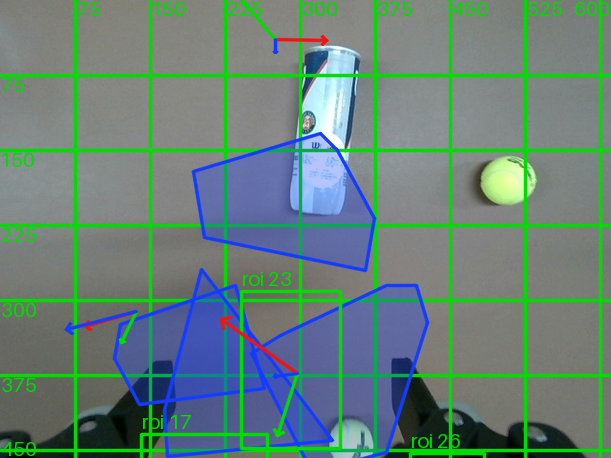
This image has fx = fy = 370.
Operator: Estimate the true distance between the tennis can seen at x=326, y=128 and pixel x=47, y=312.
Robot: Around 52 cm.
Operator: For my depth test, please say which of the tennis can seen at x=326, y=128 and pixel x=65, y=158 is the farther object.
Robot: Pixel x=65, y=158 is the farther one.
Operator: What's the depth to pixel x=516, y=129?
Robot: I'd say 53 cm.
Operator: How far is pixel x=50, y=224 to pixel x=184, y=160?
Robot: 23 cm or so.
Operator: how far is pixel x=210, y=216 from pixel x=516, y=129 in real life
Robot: Best guess: 46 cm.
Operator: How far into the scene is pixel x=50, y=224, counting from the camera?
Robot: The depth is 56 cm.
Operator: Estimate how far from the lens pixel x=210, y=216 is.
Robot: The camera is 55 cm from pixel x=210, y=216.
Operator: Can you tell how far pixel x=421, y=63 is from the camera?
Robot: 52 cm from the camera.
